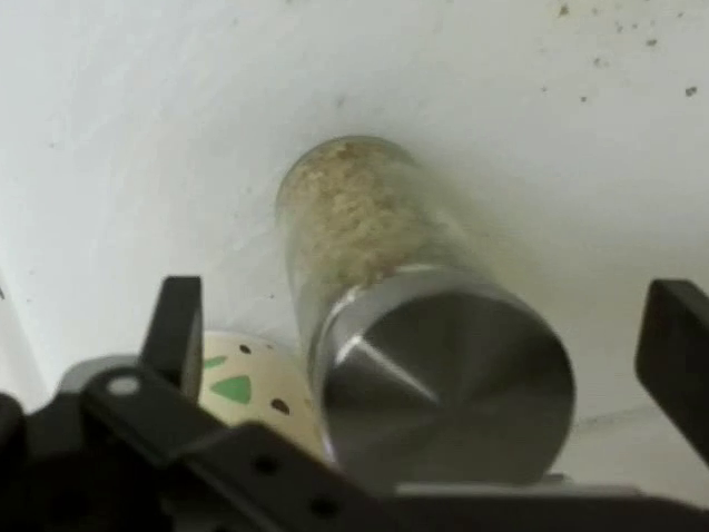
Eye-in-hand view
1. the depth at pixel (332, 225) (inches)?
6.9 in
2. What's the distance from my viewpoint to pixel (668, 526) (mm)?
97 mm
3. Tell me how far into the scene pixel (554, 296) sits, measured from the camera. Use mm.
257 mm
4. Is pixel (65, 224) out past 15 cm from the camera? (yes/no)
yes
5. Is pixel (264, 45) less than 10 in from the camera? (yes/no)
yes
